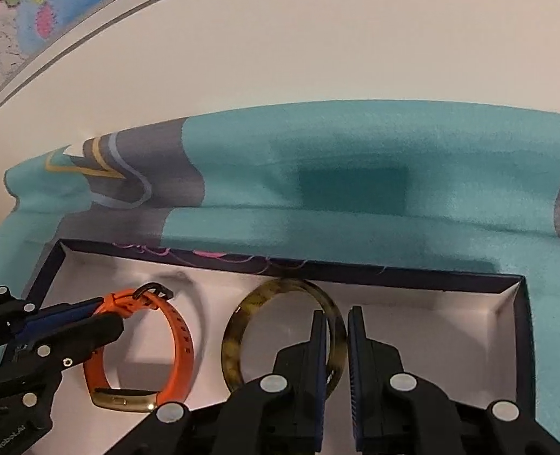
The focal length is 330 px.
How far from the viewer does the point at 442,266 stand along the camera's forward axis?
0.136 m

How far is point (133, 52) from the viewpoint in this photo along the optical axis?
0.203 meters

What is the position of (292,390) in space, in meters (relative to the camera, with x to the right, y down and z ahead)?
(0.002, 0.041, 0.076)

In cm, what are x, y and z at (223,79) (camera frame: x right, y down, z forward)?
(-4.0, -9.7, 20.3)

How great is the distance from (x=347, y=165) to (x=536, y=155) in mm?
114

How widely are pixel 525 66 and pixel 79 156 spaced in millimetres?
375

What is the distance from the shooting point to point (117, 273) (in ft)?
0.684

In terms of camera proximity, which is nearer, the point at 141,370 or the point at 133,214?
the point at 141,370

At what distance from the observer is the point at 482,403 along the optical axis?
10.1 cm

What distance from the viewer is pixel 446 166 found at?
0.559 ft

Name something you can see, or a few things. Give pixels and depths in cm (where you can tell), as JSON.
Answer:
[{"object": "watch", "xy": [179, 343], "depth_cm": 14.3}, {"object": "box", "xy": [511, 313], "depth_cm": 10.5}, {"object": "tortoiseshell bangle", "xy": [242, 321]}]

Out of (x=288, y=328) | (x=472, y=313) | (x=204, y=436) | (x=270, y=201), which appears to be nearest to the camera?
(x=204, y=436)

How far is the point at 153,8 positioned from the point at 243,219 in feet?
0.507

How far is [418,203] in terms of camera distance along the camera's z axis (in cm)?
19.1

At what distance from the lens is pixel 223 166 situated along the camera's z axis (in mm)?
234

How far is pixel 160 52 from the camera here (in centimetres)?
19.8

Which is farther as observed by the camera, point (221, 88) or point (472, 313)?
point (221, 88)

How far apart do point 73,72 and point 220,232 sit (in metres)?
0.212
